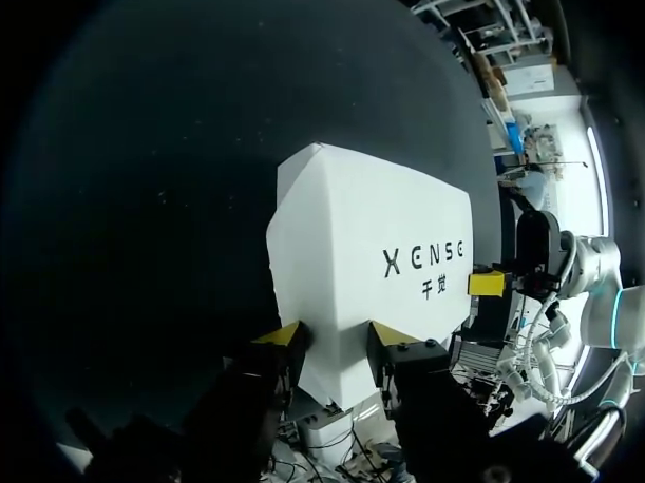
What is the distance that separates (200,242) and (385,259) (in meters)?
0.100

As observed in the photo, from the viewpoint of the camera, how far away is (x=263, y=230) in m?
0.121

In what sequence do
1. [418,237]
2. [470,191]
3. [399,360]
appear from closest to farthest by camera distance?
[399,360] → [418,237] → [470,191]

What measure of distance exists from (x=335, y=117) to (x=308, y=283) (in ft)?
0.405

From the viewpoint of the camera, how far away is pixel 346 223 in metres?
0.103

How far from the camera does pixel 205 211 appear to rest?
10.2 centimetres

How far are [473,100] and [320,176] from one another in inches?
25.42

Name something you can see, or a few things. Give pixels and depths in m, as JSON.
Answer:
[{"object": "box", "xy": [368, 249], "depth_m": 0.112}]

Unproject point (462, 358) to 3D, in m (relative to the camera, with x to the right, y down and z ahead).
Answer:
(1.156, 0.975, 1.391)

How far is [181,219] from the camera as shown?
0.095 metres

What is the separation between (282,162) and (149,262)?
3.68 inches

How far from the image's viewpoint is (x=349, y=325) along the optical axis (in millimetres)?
106

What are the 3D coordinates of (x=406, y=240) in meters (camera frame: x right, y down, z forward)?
(0.052, 0.000, 0.131)

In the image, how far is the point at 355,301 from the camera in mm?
108

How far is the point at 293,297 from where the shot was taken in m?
0.114

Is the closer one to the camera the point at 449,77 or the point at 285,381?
the point at 285,381

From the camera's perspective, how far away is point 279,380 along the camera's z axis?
0.221 feet

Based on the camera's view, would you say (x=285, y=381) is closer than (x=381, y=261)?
Yes
